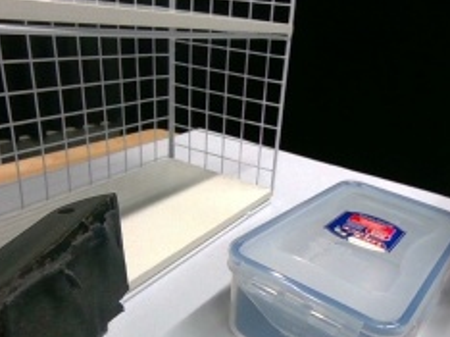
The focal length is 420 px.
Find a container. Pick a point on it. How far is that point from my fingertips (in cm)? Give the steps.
Where the fingertips would meet: pixel (320, 226), depth ≈ 11.4 cm
Container: pixel (352, 276), depth ≈ 25.7 cm
Forward = object depth - fingertip depth = 25.7 - 11.4 = 14.3 cm
Right of the fingertips ≈ 3.2 cm
Down from the fingertips ≈ 4.0 cm
Total distance = √(forward² + right² + down²) = √(14.3² + 3.2² + 4.0²) = 15.2 cm
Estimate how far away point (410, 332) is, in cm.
23.0
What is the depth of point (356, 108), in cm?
128.3
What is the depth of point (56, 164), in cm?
50.3
